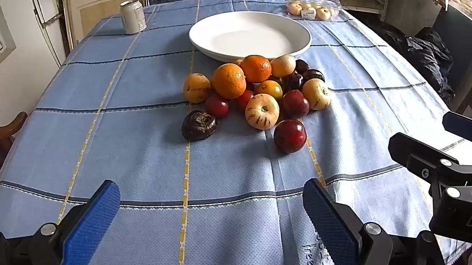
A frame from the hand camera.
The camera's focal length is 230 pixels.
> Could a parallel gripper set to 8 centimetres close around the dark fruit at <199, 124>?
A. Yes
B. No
A
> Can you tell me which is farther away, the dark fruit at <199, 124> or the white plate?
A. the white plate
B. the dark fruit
A
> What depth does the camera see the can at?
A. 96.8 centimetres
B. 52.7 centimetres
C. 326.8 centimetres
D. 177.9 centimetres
B
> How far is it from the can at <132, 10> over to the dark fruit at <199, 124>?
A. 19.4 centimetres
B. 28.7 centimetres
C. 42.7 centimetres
C
